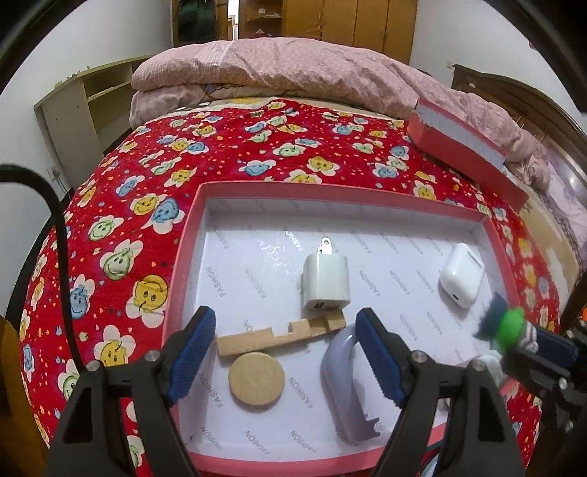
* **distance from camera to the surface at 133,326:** 0.121 metres
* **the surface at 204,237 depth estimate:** 0.154 metres
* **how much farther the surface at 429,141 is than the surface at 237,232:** 0.118 metres
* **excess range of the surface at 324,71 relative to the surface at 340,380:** 0.369 metres
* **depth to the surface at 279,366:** 0.109 metres
